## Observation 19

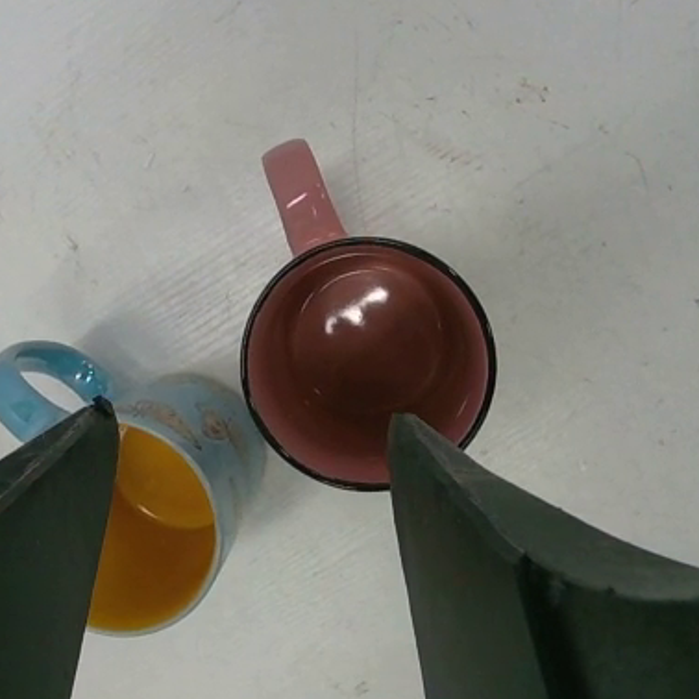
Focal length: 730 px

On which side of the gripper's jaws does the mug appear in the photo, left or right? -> Left.
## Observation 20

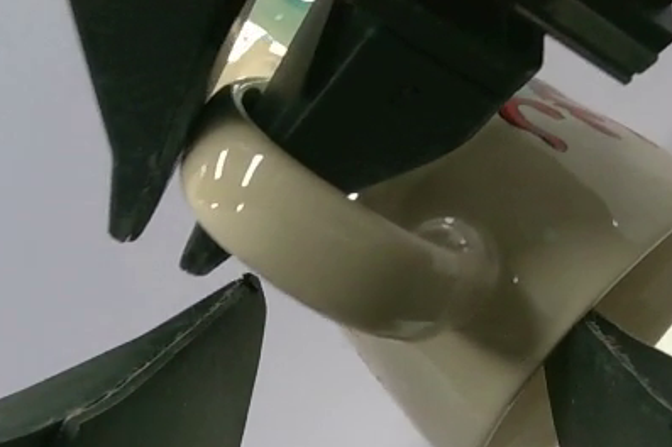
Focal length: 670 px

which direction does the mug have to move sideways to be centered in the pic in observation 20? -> Left.
